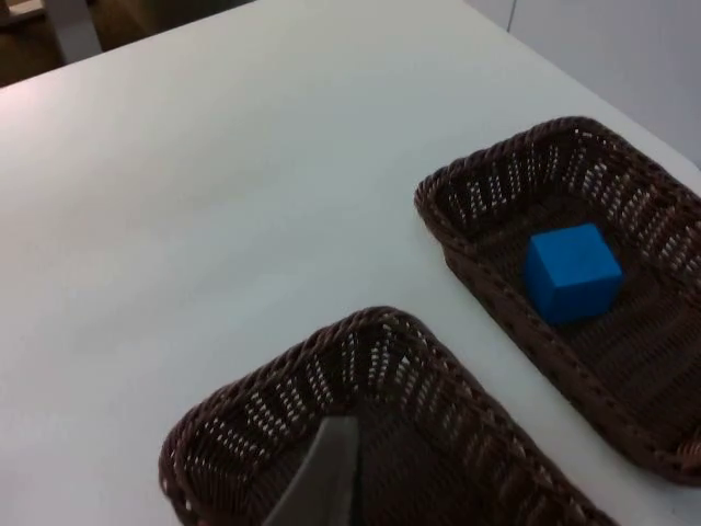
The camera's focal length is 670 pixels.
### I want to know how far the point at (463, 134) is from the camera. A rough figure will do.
Close to 67 cm.

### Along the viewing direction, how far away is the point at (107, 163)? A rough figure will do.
I'd say 63 cm.

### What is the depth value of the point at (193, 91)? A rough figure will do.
The depth is 70 cm.

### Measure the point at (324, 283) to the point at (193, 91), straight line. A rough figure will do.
I'd say 29 cm.

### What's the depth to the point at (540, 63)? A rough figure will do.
I'd estimate 74 cm.

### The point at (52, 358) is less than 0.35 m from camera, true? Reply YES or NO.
NO

